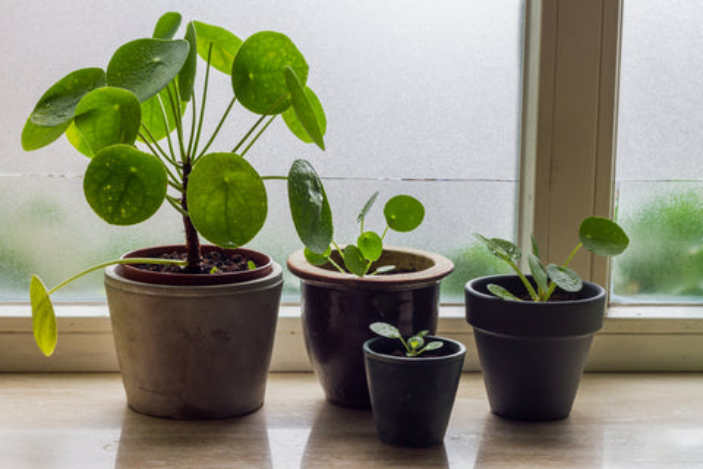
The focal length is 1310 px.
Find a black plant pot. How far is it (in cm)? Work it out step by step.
Pixel: (532, 346)
Opposite edges: (516, 276), (542, 419)
Size in the image = sqrt((542 - 516)^2 + (419 - 276)^2) = 145 px
True size ≈ 11.5 cm
Distance from the camera = focal length * true size / size in the image = 1310 * 11.5 / 145 = 103.9 cm
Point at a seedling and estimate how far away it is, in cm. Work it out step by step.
Pixel: (554, 273)
Opposite edges: (488, 286), (626, 236)
Size in the image = sqrt((626 - 488)^2 + (286 - 236)^2) = 147 px
True size ≈ 11.6 cm
Distance from the camera = focal length * true size / size in the image = 1310 * 11.6 / 147 = 103.4 cm
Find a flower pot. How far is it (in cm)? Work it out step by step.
Pixel: (194, 342)
Opposite edges: (114, 339), (273, 342)
Size in the image = sqrt((273 - 114)^2 + (342 - 339)^2) = 159 px
True size ≈ 12.4 cm
Distance from the camera = focal length * true size / size in the image = 1310 * 12.4 / 159 = 102.2 cm
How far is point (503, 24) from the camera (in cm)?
115.8
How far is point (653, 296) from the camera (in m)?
1.191
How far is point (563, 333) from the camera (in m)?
1.019
